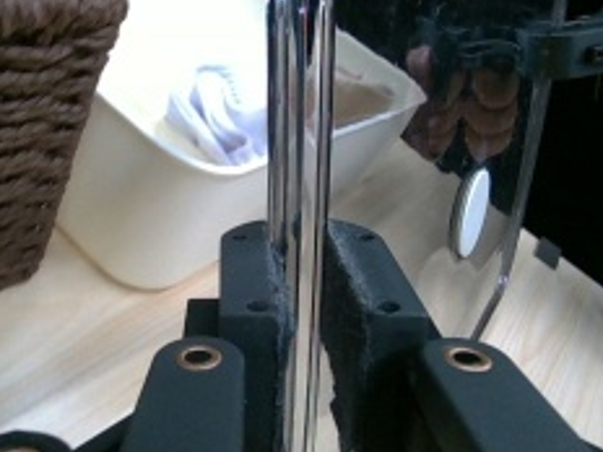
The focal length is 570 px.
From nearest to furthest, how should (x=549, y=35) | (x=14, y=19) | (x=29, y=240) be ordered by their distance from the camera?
1. (x=14, y=19)
2. (x=29, y=240)
3. (x=549, y=35)

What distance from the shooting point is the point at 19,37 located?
0.139 metres

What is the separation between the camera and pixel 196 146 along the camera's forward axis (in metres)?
0.273

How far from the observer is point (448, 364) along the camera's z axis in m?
0.071

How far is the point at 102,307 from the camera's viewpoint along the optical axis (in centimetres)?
22.9

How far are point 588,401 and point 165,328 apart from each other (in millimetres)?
271

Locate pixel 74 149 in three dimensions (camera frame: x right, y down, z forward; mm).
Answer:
(-79, -27, 189)

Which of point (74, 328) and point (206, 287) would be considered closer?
point (74, 328)

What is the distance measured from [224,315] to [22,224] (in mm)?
146

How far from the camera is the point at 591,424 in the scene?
343 millimetres

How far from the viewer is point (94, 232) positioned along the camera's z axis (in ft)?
0.767

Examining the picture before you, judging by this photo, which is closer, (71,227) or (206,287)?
(71,227)

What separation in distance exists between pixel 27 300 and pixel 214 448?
7.29 inches

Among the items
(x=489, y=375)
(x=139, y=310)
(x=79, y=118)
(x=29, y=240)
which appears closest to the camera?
(x=489, y=375)

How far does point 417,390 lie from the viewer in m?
0.072

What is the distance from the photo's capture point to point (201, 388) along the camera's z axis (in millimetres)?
65

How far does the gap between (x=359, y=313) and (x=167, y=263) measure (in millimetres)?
171

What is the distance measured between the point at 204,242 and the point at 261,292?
6.43 inches

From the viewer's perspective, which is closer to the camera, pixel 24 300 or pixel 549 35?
pixel 24 300

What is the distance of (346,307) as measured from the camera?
0.275 feet

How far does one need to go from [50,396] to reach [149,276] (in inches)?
2.62

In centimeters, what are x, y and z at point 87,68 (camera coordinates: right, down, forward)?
(-6.4, -4.7, 16.3)

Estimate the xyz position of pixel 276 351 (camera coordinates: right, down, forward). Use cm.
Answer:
(-0.4, 1.8, 8.1)
